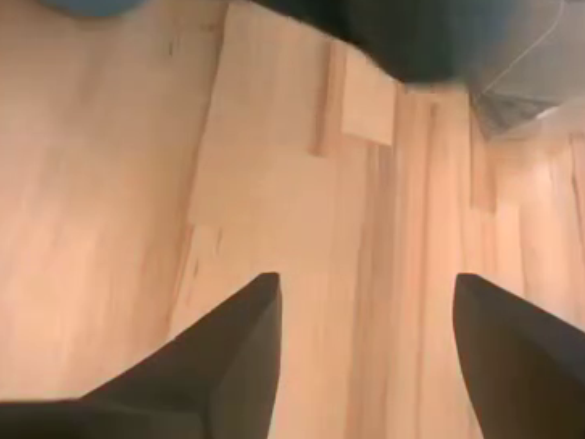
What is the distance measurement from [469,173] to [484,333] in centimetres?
33.8

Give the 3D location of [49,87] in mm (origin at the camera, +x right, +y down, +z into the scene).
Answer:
(-139, -75, 304)

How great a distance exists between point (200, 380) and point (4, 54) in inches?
11.93

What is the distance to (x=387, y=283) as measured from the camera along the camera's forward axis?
0.348m

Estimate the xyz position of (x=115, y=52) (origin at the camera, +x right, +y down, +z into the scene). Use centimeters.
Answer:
(-10.9, -10.3, 32.5)

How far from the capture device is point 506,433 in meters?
0.084

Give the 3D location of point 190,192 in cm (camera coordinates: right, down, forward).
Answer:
(-6.0, -1.6, 31.6)

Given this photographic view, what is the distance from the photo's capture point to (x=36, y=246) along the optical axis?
0.910ft

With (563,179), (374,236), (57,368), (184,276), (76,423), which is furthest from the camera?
(563,179)

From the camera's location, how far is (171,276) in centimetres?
29.8

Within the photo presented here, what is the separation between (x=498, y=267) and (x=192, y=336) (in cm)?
35.5

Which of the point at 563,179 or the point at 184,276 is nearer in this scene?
the point at 184,276

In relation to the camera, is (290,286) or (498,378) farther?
(290,286)

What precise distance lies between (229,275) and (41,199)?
0.109m

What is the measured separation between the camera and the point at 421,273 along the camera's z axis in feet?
1.180

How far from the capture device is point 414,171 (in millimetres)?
384

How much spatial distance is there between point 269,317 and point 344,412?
0.808 ft

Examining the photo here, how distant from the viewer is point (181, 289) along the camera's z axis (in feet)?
0.976

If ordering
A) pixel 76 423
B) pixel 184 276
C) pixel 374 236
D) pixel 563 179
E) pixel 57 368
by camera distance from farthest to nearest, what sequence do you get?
pixel 563 179
pixel 374 236
pixel 184 276
pixel 57 368
pixel 76 423

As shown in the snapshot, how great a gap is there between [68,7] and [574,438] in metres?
0.344

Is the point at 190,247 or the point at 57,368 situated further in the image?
the point at 190,247

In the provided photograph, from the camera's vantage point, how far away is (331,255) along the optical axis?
33.8cm

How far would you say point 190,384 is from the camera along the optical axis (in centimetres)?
6.3
